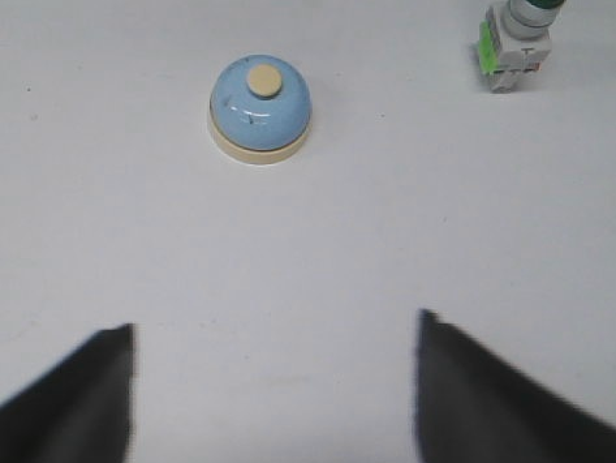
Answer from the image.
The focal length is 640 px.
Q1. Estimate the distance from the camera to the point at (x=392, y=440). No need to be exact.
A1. Around 34 cm

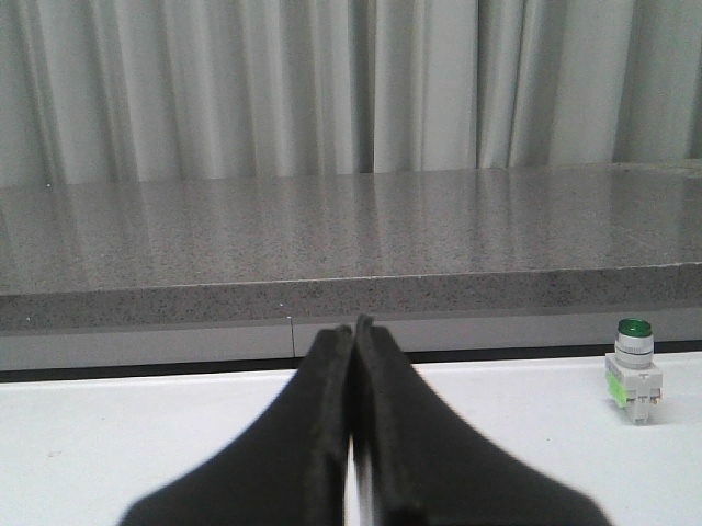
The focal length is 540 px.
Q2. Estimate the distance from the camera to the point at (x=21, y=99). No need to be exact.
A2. Around 109 cm

